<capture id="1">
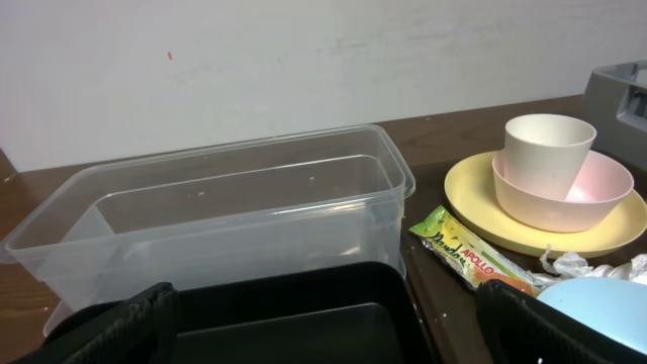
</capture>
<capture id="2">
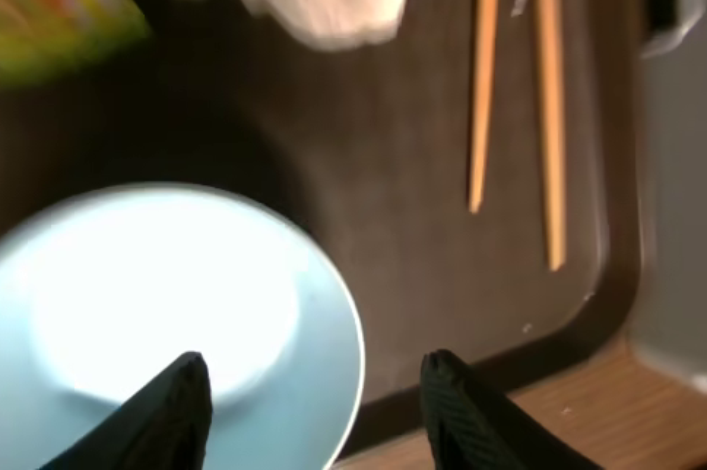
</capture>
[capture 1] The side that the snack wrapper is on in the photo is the right.
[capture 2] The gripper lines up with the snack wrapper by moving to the left.
